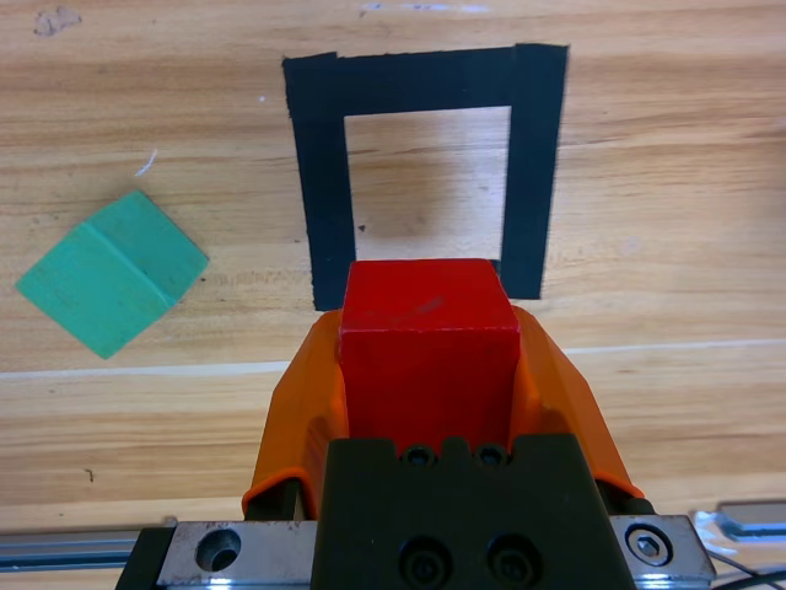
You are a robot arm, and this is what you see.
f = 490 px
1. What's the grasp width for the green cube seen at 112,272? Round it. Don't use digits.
Six centimetres
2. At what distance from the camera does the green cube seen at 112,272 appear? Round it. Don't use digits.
Seventeen centimetres
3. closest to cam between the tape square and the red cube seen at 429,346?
The red cube
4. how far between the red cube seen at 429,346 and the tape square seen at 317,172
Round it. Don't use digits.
Eleven centimetres
